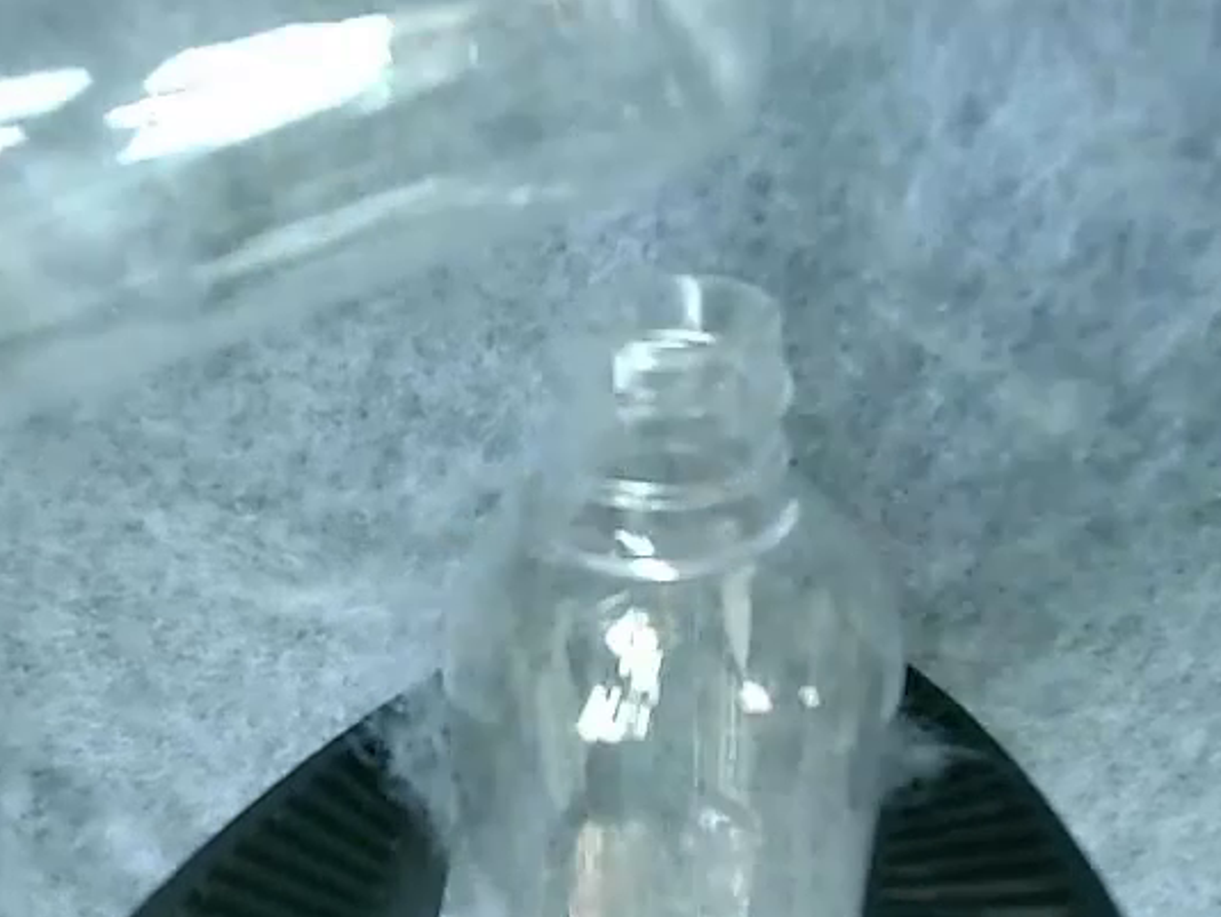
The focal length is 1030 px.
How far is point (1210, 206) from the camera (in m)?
0.091
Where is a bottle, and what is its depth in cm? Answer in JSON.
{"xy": [675, 648], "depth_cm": 10.2}
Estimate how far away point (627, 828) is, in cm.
10.6
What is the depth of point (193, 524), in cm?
9.8
